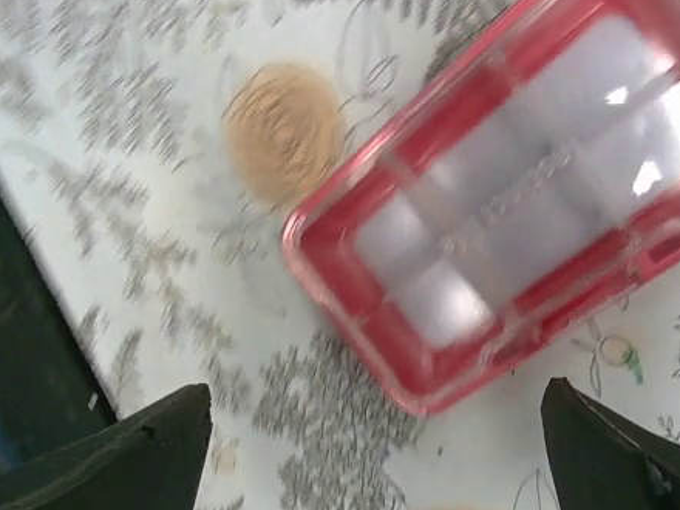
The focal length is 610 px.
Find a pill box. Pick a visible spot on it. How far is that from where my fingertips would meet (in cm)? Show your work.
Where the fingertips would meet: pixel (376, 398), depth ≈ 14.9 cm
Pill box: pixel (614, 124), depth ≈ 14.9 cm
Ahead = object depth - fingertip depth = 14.9 - 14.9 = 0.0 cm
Right of the fingertips ≈ 5.9 cm
Down from the fingertips ≈ -6.7 cm
Distance = sqrt(ahead^2 + right^2 + down^2) = sqrt(0.0^2 + 5.9^2 + (-6.7)^2) = 8.9 cm
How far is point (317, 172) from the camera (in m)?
0.18
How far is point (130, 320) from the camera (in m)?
0.22
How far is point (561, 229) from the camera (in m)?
0.16
